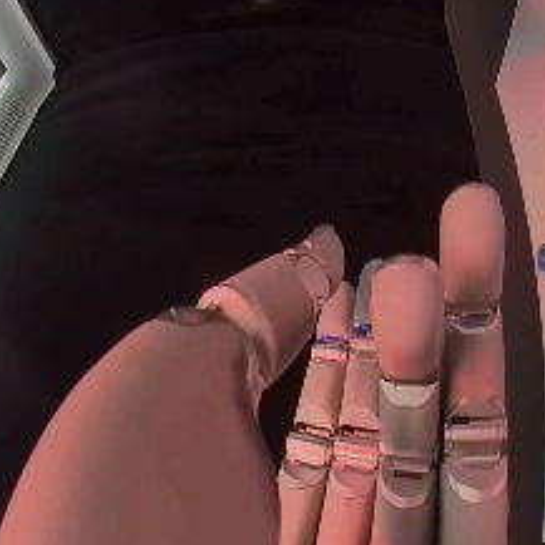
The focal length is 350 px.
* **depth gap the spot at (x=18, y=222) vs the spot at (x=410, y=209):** 32.8 cm.
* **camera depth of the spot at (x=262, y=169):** 83.8 cm.
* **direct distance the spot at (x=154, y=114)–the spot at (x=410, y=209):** 81.7 cm.
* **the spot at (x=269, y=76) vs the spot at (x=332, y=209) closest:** The spot at (x=332, y=209).
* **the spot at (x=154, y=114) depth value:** 106.0 cm.
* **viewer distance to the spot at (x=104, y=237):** 87.1 cm.
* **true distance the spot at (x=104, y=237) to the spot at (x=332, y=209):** 60.0 cm.
